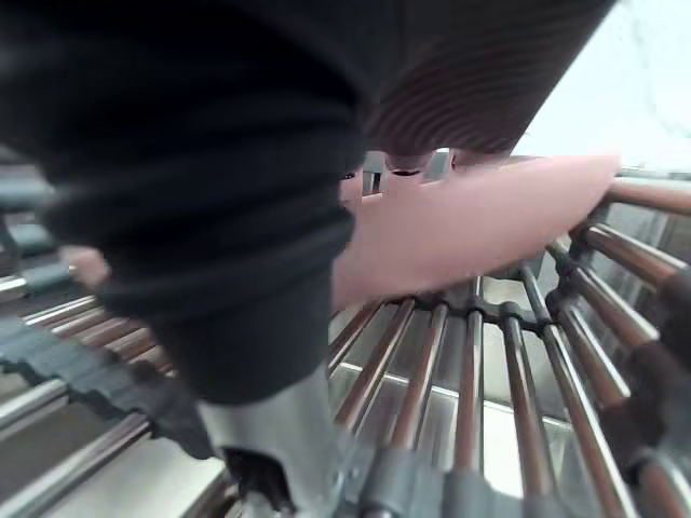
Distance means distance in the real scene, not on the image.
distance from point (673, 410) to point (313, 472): 92 millimeters.
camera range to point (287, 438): 61 millimeters.
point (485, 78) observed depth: 71 millimeters.
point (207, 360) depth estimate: 52 millimeters.
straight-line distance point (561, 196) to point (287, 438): 118 millimeters.
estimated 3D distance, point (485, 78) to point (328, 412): 80 millimeters.
